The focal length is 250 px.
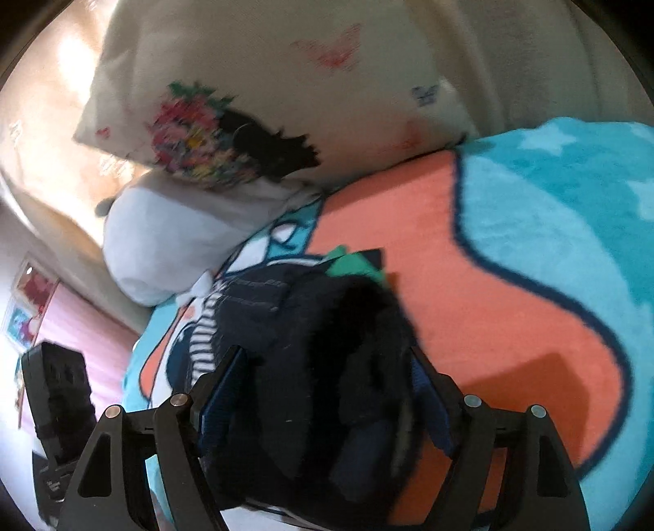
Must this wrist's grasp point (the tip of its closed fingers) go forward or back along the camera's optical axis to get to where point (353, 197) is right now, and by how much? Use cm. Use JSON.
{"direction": "forward", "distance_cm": 8.2}

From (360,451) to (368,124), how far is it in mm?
198

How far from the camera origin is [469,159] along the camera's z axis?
15.0 cm

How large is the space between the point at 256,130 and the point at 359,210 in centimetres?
10.4

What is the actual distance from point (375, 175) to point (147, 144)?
0.22 meters

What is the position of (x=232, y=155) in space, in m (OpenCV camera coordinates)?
(-0.076, -0.106, 0.183)

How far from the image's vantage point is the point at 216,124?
149mm

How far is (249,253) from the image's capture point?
0.28 m

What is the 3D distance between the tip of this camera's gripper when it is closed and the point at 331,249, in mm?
88

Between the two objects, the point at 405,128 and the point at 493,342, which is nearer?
the point at 493,342

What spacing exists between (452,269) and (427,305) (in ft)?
0.08

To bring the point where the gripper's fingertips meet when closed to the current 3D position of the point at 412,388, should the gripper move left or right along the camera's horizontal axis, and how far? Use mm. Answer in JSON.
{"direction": "right", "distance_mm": 37}

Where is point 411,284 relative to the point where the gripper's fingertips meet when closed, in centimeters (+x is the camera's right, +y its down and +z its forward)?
(4.9, -3.5, 0.7)

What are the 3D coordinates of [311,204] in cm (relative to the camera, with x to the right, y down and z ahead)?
(-1.2, -7.9, 25.1)

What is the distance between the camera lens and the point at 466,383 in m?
0.09

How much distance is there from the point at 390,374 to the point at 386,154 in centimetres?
17.6

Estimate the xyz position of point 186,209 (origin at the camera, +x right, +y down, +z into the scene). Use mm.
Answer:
(-161, -85, 257)

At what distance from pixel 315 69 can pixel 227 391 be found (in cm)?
17.9

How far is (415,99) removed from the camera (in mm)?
137

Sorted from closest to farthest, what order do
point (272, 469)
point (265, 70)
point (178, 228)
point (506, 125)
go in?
point (272, 469)
point (265, 70)
point (506, 125)
point (178, 228)

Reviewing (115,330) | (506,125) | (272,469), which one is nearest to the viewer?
(272,469)

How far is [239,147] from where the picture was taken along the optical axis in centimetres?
17.4

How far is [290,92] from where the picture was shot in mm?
129

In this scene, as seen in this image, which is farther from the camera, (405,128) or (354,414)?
(405,128)

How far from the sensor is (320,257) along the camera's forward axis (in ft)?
0.64

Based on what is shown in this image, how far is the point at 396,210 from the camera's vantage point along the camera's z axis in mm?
172
